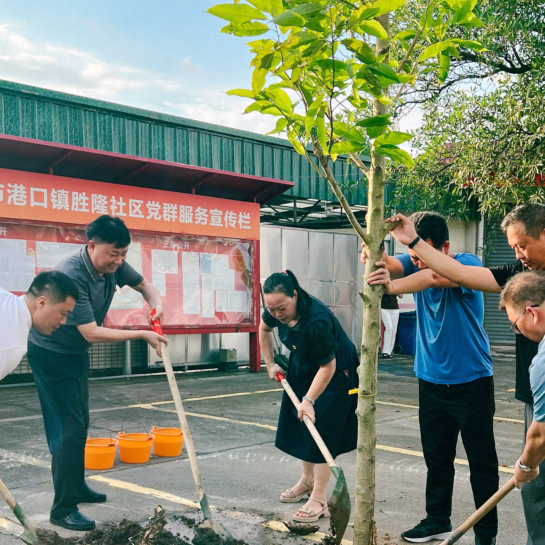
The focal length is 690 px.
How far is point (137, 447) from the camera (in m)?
6.25
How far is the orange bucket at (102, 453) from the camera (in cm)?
602.0
